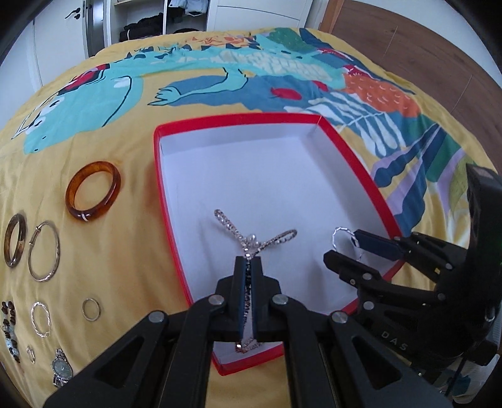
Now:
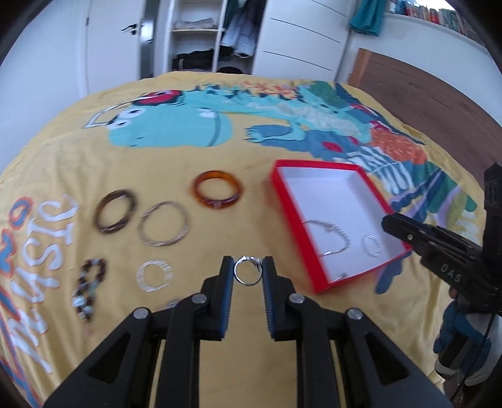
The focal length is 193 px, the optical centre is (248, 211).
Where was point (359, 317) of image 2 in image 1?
on the gripper
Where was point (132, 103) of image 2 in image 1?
[58, 93]
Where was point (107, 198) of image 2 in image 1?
[10, 226]
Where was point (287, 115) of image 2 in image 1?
[227, 62]
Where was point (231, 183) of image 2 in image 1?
[111, 176]
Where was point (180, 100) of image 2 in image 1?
[102, 74]
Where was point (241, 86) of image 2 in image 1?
[183, 43]
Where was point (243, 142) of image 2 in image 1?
[146, 107]
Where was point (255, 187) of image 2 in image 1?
[136, 177]
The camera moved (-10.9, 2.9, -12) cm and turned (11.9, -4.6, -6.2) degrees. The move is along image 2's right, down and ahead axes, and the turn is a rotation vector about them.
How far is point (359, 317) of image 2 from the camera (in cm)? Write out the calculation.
In image 1: it moves with the camera, so can't triangulate
Depth by eye: about 5.8 cm
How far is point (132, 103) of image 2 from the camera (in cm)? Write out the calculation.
In image 1: (58, 93)
Lens distortion: too large to triangulate
Depth by eye: about 51.1 cm
